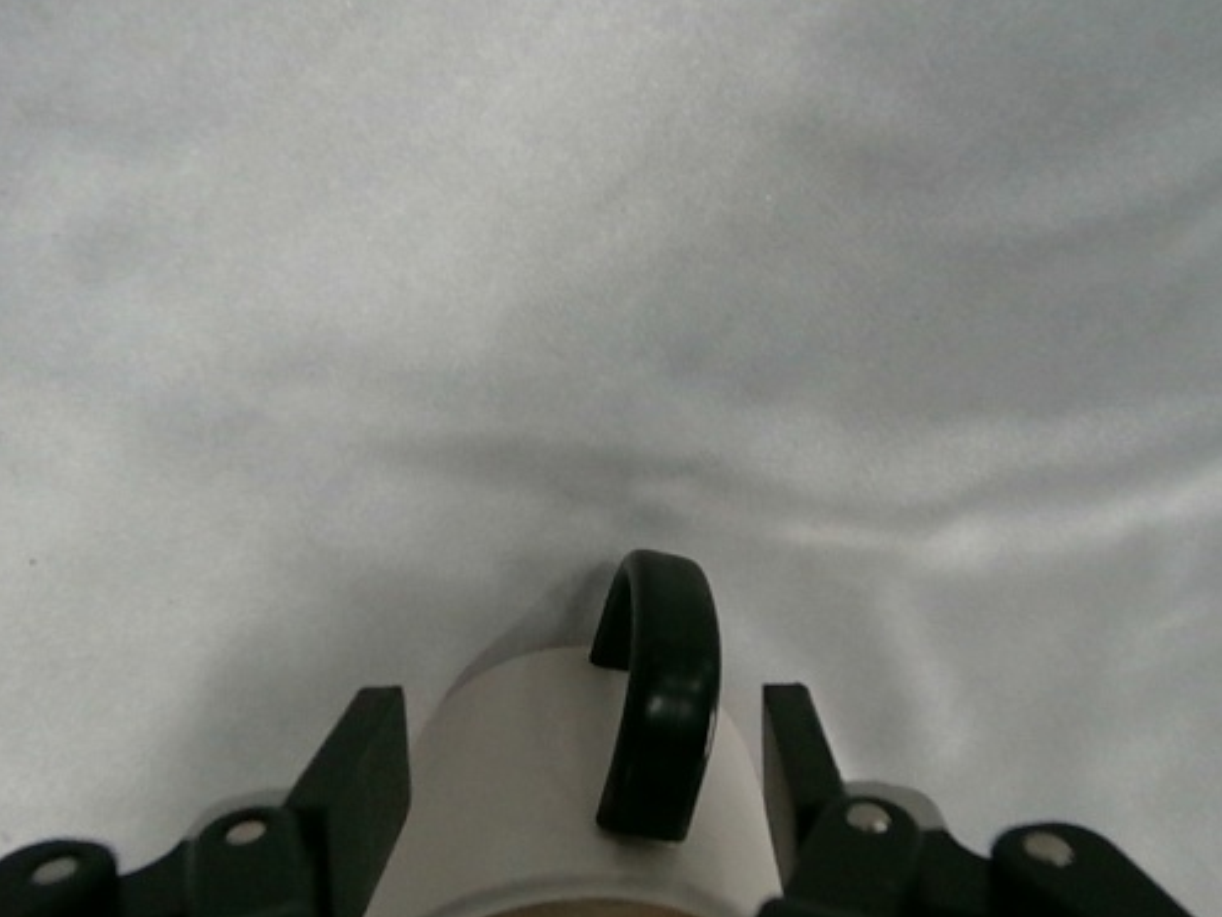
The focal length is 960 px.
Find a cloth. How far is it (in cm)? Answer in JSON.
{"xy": [410, 200], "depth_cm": 20.2}
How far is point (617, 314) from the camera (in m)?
0.211
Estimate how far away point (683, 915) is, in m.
0.151
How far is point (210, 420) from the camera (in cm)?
20.9
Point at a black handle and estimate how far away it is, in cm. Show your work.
Position in the image: (656, 637)
Endpoints: (656, 553), (656, 839)
Size in the image = 839 - 553 = 286 px
Real size ≈ 4.8 cm
Distance from the camera = focal length * real size / size in the image = 960 * 4.8 / 286 = 16.1 cm
